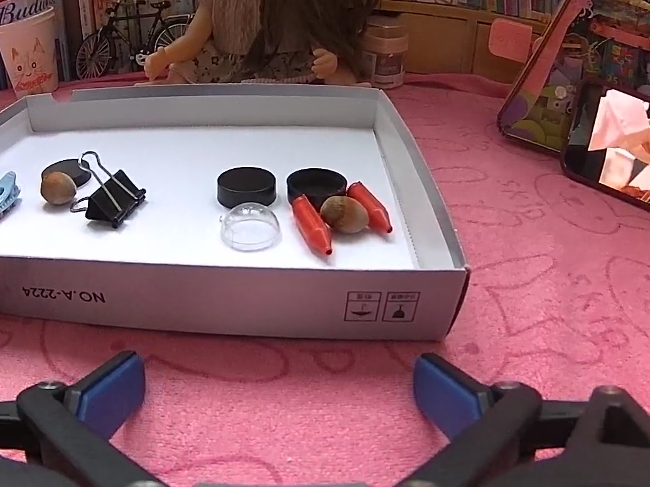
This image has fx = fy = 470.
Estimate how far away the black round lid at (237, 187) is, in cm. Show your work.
Physical size ≈ 3.2 cm
Edge pixels: (217, 189), (275, 184)
Size in the image = √((275 - 217)² + (189 - 184)²) = 58 px
Depth = focal length · physical size / size in the image = 470 · 3.2 / 58 = 25.9 cm
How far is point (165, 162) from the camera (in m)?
0.304
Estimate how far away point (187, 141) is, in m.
0.333
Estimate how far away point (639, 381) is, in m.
0.151
